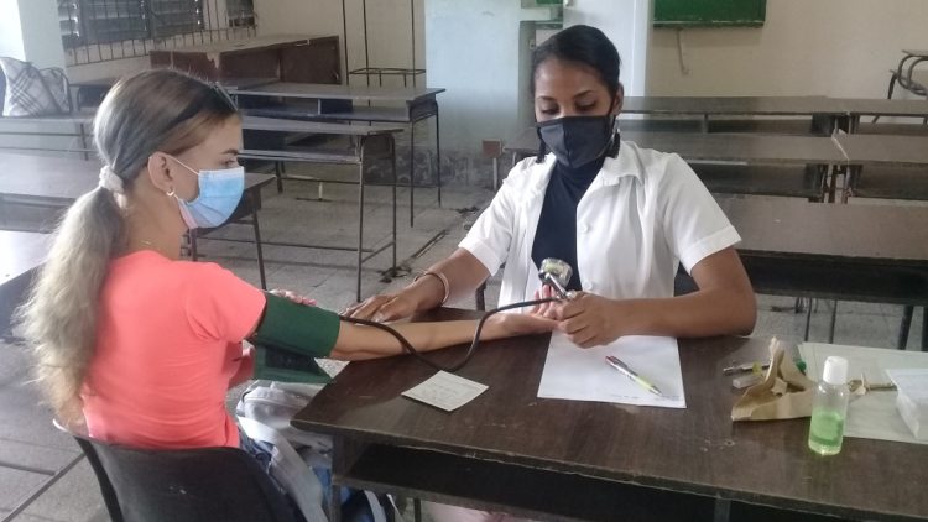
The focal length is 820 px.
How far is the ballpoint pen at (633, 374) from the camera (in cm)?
120.1
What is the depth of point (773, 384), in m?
1.065
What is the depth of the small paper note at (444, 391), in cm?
117.7
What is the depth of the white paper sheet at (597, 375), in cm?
122.7
